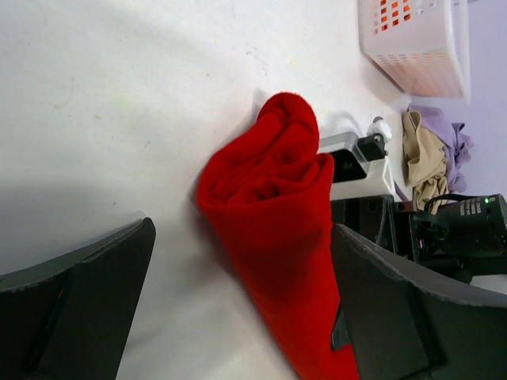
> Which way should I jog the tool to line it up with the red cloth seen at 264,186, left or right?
right
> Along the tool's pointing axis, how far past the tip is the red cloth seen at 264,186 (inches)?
1.1 in in the pointing direction.
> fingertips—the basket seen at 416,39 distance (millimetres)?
About 342 mm from the basket seen at 416,39.
